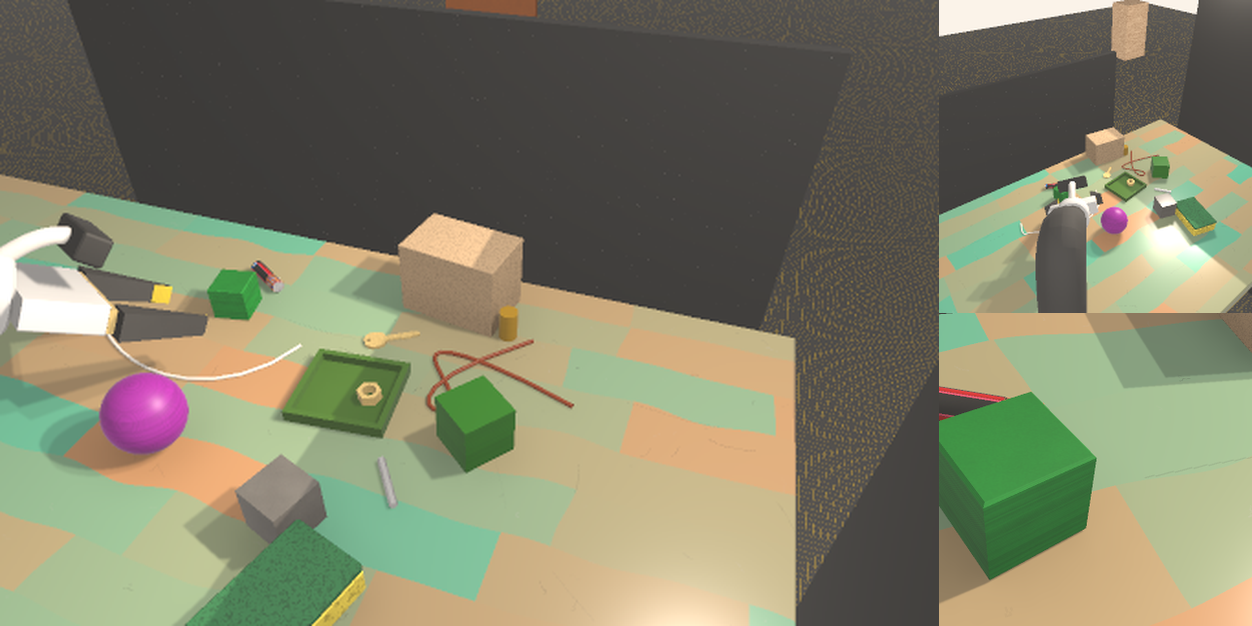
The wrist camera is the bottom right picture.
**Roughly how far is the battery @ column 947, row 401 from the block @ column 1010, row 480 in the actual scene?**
About 7.3 cm.

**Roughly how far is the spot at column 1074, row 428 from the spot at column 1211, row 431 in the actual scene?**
About 6.4 cm.

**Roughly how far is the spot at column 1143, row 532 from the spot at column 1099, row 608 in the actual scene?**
About 3.5 cm.

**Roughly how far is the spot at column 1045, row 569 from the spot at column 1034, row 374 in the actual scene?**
About 10.9 cm.

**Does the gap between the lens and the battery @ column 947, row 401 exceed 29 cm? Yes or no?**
No

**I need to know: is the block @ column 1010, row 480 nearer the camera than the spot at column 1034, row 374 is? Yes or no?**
Yes

